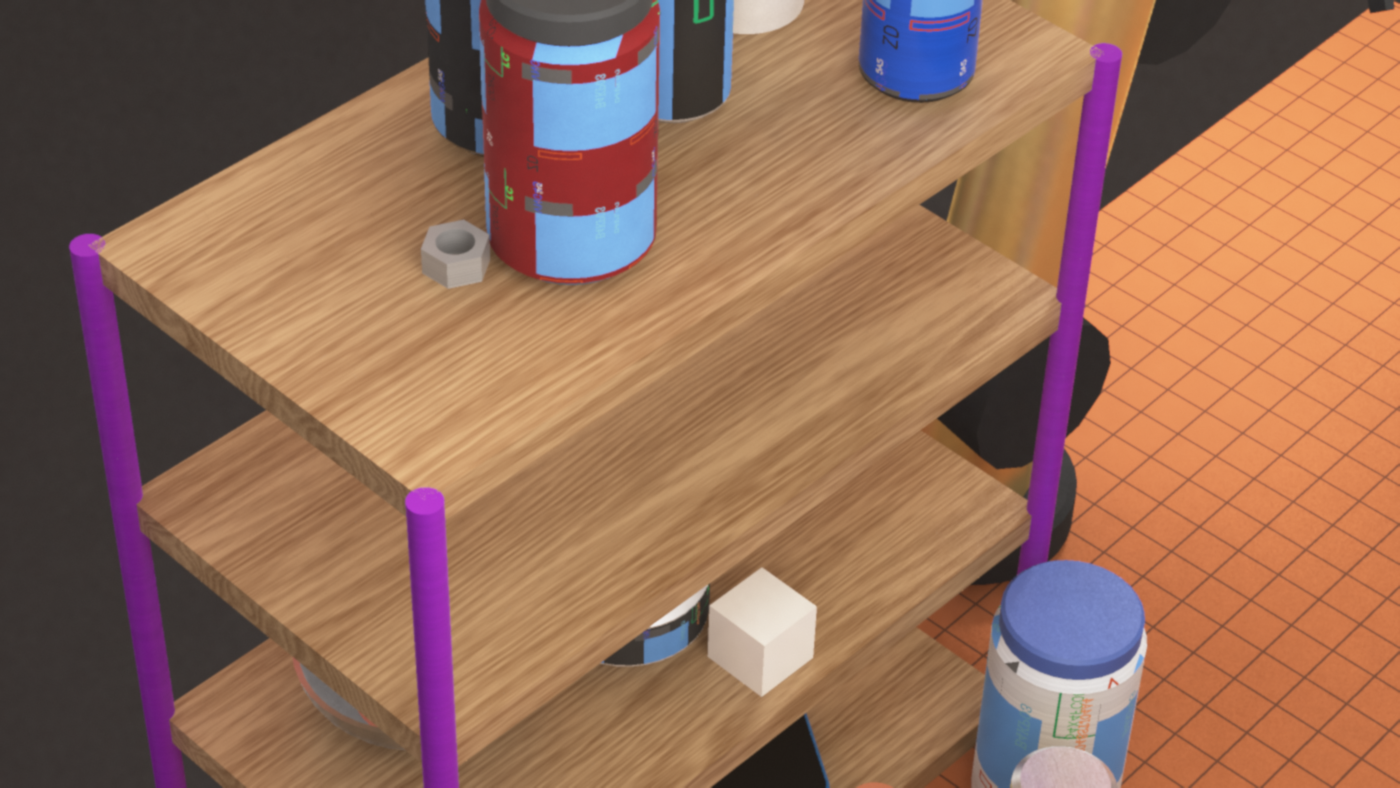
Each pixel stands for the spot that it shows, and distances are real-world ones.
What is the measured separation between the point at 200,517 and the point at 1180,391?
2.500ft

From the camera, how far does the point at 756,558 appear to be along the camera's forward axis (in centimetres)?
152.6

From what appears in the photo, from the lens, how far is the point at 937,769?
1631mm

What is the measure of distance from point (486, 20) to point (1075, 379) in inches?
24.05

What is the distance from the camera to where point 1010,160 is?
62.40 inches

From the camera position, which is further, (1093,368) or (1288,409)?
(1288,409)

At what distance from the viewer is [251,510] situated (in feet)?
4.377

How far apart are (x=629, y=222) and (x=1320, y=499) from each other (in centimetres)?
73.5

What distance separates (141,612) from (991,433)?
512 millimetres

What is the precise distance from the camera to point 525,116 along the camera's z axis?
3.820 ft

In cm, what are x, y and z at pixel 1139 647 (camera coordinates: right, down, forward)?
(22.8, 13.2, 152.9)

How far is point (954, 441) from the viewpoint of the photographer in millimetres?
1701

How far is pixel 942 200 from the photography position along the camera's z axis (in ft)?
10.011

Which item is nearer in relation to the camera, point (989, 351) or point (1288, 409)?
point (989, 351)

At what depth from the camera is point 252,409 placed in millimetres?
2796

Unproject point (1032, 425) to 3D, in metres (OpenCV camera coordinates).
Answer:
(0.189, 0.018, 1.675)

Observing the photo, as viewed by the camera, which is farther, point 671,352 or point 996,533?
point 996,533
